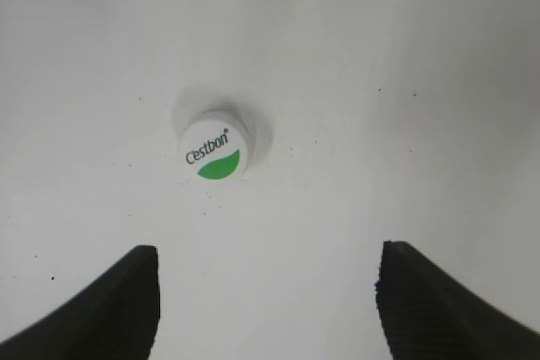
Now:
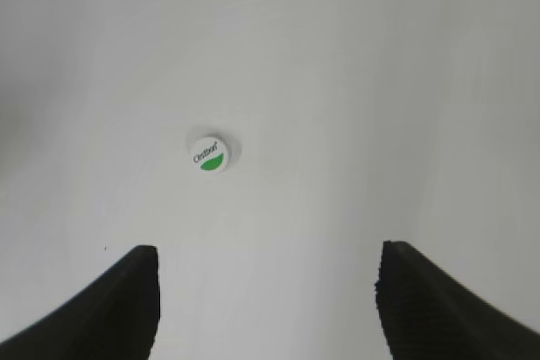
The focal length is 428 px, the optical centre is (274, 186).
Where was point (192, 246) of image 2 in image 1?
[191, 284]
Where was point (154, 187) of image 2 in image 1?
[120, 193]
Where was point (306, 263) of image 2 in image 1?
[376, 322]
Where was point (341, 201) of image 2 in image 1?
[453, 238]
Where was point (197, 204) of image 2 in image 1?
[195, 224]
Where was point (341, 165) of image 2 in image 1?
[465, 178]
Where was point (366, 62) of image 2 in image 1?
out of view
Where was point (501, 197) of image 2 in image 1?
out of view
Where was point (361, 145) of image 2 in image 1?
[512, 143]
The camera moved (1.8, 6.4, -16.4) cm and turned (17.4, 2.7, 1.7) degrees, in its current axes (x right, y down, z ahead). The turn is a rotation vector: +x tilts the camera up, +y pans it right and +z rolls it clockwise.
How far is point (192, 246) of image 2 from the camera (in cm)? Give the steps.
Same point in image 1: (191, 284)
Lens distortion: small
Corrected for the turn = (191, 284) rotated by (-17.4, -2.7, -1.7) degrees = (163, 441)
Shift in y = 441 - 246 = 195 px
Pixels from centre = 441 - 186 = 255 px
Depth = (focal length * move down - pixels from centre * move ahead) / shift = (428 * 6.4 - 255 * (-16.4)) / 195 = (2739.2 - (-4182)) / 195 = 6921.2 / 195 = 35.5 cm
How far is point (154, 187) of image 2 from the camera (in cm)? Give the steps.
Same point in image 1: (120, 193)
Lens distortion: small
Corrected for the turn = (120, 193) rotated by (-17.4, -2.7, -1.7) degrees = (90, 335)
Shift in y = 335 - 187 = 148 px
Pixels from centre = 335 - 186 = 149 px
Depth = (focal length * move down - pixels from centre * move ahead) / shift = (428 * 6.4 - 149 * (-16.4)) / 148 = (2739.2 - (-2443.6)) / 148 = 5182.8 / 148 = 35.0 cm
